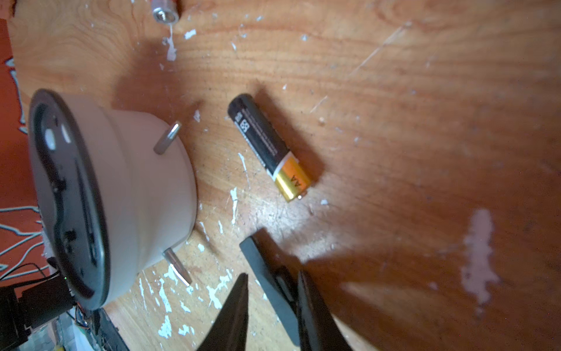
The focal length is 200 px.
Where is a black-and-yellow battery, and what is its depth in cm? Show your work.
Pixel: (277, 158)
Edge pixels: (235, 98), (302, 195)
Size in pixels = √((302 - 235)² + (195 - 98)²) = 118 px
Physical size ≈ 4.9 cm
Depth = focal length × physical size / size in pixels = 200 × 4.9 / 118 = 8.3 cm
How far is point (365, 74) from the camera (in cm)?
7.0
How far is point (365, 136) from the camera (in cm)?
7.3
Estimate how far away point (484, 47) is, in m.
0.053
